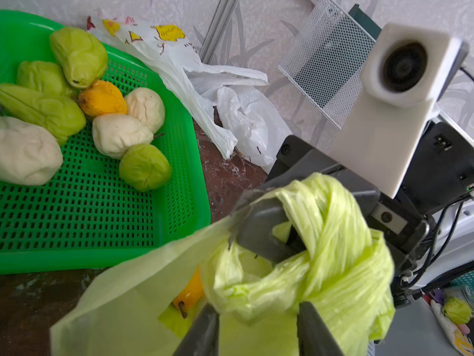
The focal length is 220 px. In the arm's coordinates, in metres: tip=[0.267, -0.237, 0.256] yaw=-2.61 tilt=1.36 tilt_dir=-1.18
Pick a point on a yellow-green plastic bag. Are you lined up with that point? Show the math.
Yellow-green plastic bag: pixel (247, 287)
Where the gripper would land if lowered straight down: (258, 313)
Offset right in the picture ≈ -0.012 m
Offset up in the picture ≈ 0.003 m
Picture right, in the arm's axes = (cos(yaw), sin(yaw)) = (cos(-2.61), sin(-2.61)) = (-0.862, -0.507)
Picture up, in the arm's axes = (-sin(yaw), cos(yaw)) = (0.507, -0.862)
Move = offset right · picture right + offset up · picture up = -0.012 · (-0.862, -0.507) + 0.003 · (0.507, -0.862) = (0.012, 0.003) m
Target = tip + move = (0.267, -0.237) + (0.012, 0.003) = (0.279, -0.234) m
Distance to move = √(0.012² + 0.003²) = 0.012 m
Lined up (within 0.02 m)? 0.012 < 0.02, so yes
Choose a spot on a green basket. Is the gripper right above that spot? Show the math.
Green basket: pixel (81, 221)
Where the gripper would land if lowered straight down: (258, 313)
Offset right in the picture ≈ -0.128 m
Offset up in the picture ≈ 0.154 m
Picture right, in the arm's axes = (cos(yaw), sin(yaw)) = (cos(-2.61), sin(-2.61)) = (-0.862, -0.507)
Picture up, in the arm's axes = (-sin(yaw), cos(yaw)) = (0.507, -0.862)
Move = offset right · picture right + offset up · picture up = -0.128 · (-0.862, -0.507) + 0.154 · (0.507, -0.862) = (0.188, -0.068) m
Target = tip + move = (0.267, -0.237) + (0.188, -0.068) = (0.455, -0.305) m
Distance to move = √(0.188² + (-0.068)²) = 0.200 m
Lined up (within 0.02 m)? 0.200 ≥ 0.02, so no
